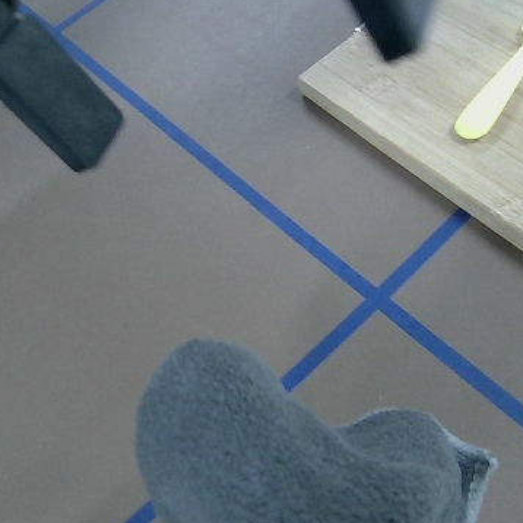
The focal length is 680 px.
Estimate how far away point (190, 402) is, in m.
0.17
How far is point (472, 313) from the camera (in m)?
0.39
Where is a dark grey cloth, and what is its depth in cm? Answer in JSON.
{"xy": [209, 431], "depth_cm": 16.9}
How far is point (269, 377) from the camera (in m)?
0.18
